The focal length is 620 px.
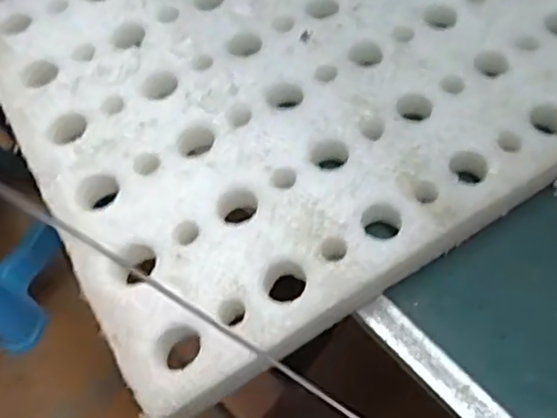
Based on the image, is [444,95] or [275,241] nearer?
[275,241]

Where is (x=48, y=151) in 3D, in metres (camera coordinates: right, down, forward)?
(-0.155, -0.040, 0.446)

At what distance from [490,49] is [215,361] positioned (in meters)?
0.290

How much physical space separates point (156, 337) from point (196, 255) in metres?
0.052

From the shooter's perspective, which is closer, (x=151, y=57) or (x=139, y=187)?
(x=139, y=187)

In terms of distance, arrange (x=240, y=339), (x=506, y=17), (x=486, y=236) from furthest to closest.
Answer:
(x=506, y=17), (x=486, y=236), (x=240, y=339)

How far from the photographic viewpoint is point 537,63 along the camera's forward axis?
42.8 cm

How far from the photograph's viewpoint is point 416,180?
1.297 ft

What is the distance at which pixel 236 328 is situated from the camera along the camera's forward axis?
36.7 cm

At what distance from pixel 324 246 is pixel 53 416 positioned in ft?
3.104

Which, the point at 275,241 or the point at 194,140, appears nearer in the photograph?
the point at 275,241

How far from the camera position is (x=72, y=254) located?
0.404 meters

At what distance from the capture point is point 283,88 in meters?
0.445

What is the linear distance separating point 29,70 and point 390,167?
0.283 meters

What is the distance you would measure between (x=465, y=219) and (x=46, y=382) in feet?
3.322

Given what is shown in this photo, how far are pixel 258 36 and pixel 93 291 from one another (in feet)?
0.724

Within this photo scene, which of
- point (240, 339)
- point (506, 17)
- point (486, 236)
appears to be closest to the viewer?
point (240, 339)

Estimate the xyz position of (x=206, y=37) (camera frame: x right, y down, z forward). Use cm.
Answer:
(-5.5, -13.1, 47.8)

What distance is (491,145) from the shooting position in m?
0.403

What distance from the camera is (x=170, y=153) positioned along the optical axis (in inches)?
16.95

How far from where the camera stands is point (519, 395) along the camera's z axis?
13.97 inches

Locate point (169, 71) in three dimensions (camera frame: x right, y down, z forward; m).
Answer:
(-0.080, -0.102, 0.466)

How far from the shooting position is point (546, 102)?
409 millimetres
